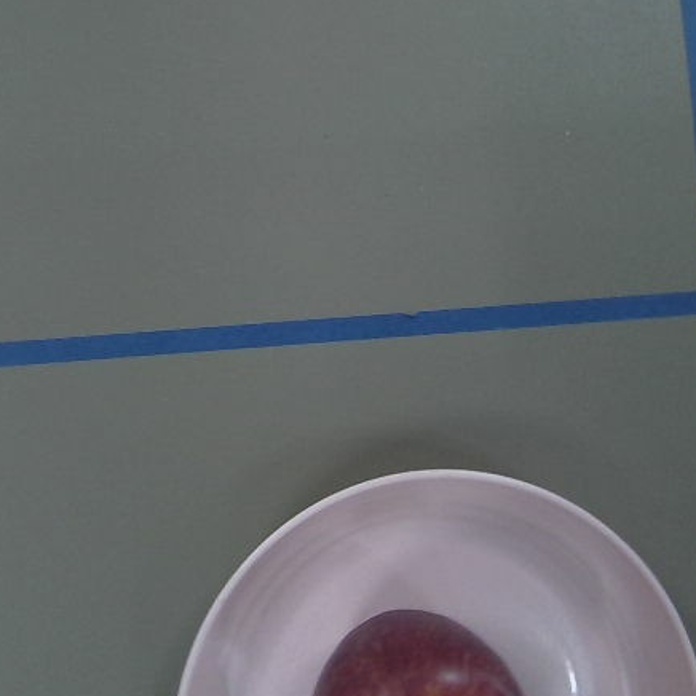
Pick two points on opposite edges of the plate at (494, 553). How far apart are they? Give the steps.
True span ≈ 17.3 cm
Opposite edges: (216, 601), (669, 601)
Apparent span = 669 - 216 = 453 px
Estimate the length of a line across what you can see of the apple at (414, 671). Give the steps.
True span ≈ 6.5 cm
Opposite edges: (323, 671), (508, 671)
Apparent span = 508 - 323 = 185 px
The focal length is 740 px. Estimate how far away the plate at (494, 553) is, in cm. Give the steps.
Distance from the camera = focal length × true span / apparent span = 740 × 17.3 / 453 = 28.3 cm
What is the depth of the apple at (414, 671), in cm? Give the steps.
Distance from the camera = focal length × true span / apparent span = 740 × 6.5 / 185 = 26.0 cm
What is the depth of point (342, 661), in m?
0.27
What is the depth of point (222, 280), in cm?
31.1
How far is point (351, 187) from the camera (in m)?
0.31
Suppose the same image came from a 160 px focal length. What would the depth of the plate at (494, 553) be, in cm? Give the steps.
Distance from the camera = focal length × true span / apparent span = 160 × 17.3 / 453 = 6.1 cm
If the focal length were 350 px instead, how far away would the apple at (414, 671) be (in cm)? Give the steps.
Distance from the camera = focal length × true span / apparent span = 350 × 6.5 / 185 = 12.3 cm
